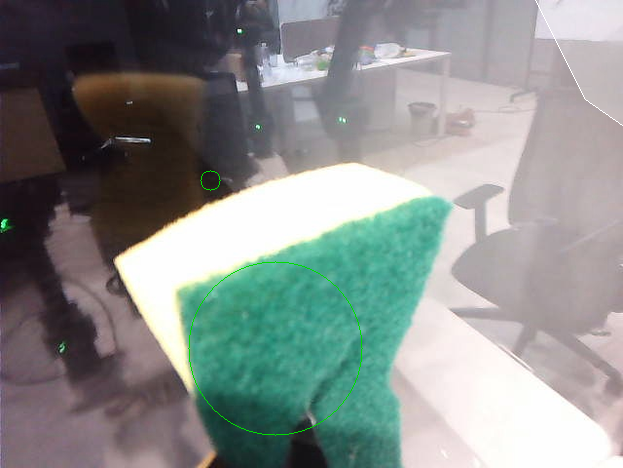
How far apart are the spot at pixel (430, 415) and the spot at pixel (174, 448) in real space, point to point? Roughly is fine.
427 mm
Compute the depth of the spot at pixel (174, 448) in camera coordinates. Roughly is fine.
732 mm
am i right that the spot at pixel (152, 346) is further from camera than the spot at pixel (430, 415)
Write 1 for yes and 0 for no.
1
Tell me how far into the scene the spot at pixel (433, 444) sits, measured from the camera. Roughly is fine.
706 mm
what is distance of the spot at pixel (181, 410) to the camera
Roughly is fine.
793 mm
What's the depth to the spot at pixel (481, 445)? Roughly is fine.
698 mm
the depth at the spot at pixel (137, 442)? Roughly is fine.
747 mm
